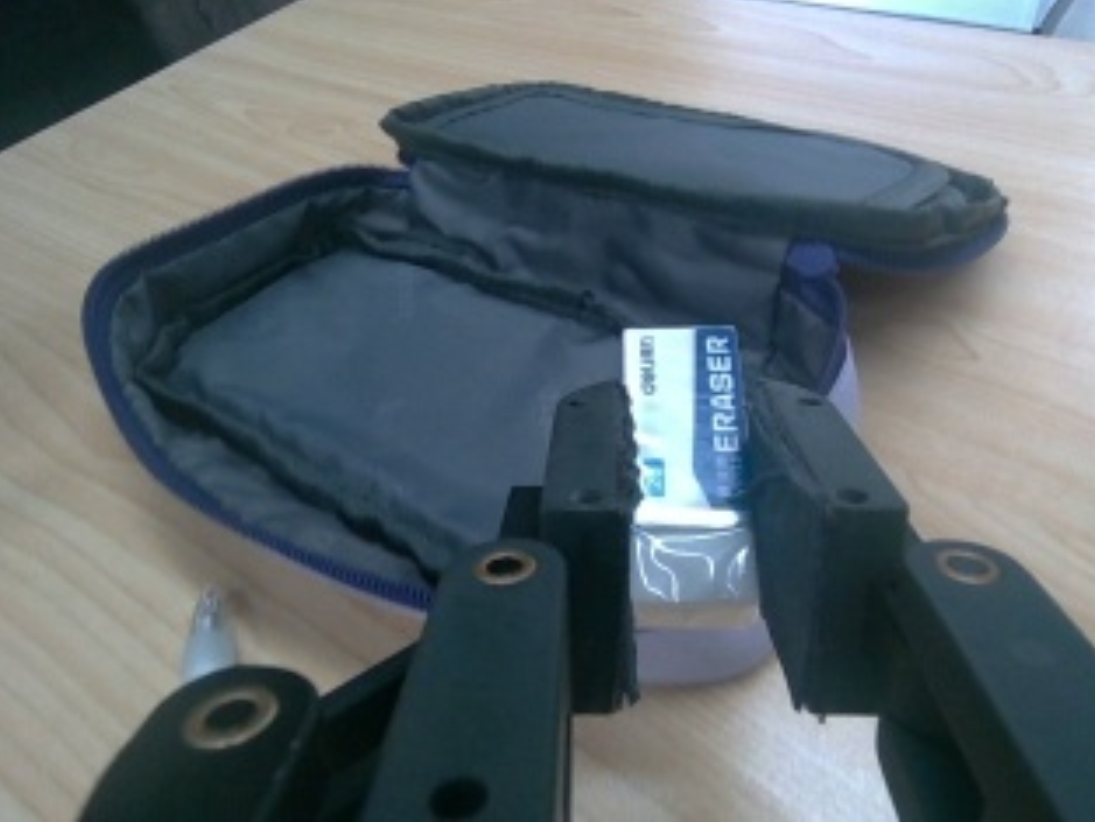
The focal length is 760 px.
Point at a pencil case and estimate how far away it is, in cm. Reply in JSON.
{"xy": [344, 337], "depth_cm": 24.9}
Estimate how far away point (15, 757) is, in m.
0.177
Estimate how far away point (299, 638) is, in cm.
18.9
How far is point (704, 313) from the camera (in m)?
0.227
